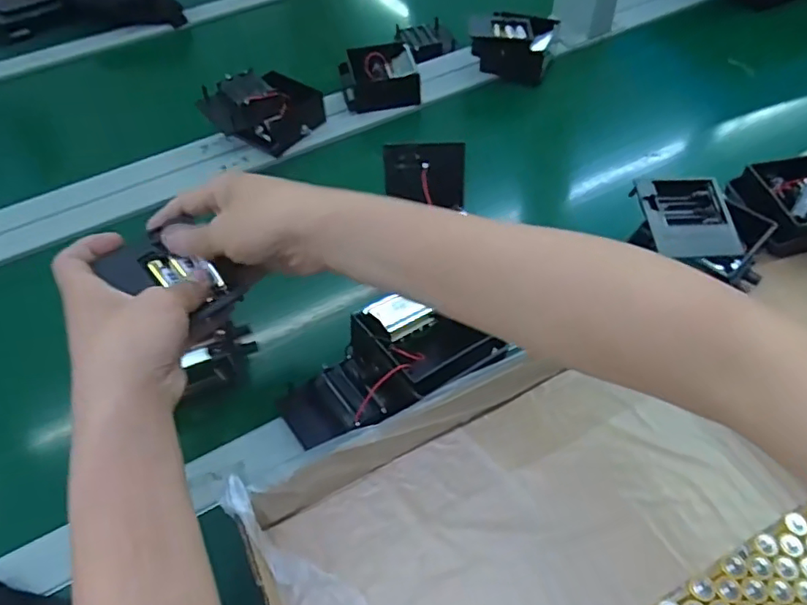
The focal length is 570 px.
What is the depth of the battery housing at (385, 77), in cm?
71.6
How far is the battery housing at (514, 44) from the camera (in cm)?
73.8
